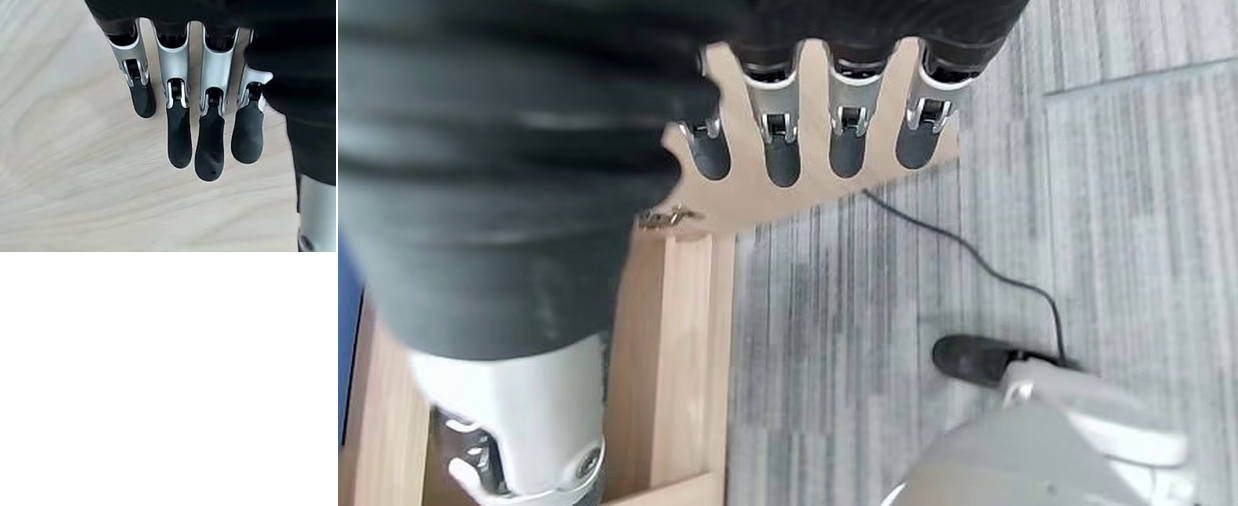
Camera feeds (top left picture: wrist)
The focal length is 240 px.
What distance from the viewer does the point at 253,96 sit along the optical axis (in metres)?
0.126

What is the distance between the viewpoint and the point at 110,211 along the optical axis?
247 mm

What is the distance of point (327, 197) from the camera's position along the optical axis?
64mm

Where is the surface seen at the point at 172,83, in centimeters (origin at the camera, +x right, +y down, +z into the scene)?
(0.2, -2.2, 13.7)

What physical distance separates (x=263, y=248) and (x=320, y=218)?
0.137 metres

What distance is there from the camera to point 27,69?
0.215 meters

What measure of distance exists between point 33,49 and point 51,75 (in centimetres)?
2.1

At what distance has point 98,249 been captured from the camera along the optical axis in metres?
0.283

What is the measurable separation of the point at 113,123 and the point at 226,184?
0.100m

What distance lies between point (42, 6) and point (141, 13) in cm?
13.6

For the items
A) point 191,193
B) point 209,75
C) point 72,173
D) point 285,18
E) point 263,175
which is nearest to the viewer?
point 285,18

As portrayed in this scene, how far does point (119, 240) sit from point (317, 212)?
0.236 metres

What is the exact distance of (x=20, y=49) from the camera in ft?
0.686

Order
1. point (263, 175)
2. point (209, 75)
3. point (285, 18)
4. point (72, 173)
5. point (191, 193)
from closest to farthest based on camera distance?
point (285, 18) → point (209, 75) → point (263, 175) → point (191, 193) → point (72, 173)

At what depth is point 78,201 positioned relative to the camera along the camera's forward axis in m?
0.262

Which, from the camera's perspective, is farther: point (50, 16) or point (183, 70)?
point (50, 16)

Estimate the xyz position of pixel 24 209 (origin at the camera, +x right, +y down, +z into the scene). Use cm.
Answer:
(-17.2, 10.1, 30.8)

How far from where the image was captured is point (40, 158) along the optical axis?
0.259 metres

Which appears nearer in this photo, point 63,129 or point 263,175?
point 263,175

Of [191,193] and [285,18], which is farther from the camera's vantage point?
[191,193]

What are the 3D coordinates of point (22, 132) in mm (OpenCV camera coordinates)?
(-136, 7, 252)

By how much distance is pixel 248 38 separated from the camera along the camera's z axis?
5.34 inches

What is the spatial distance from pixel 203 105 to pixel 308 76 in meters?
0.084
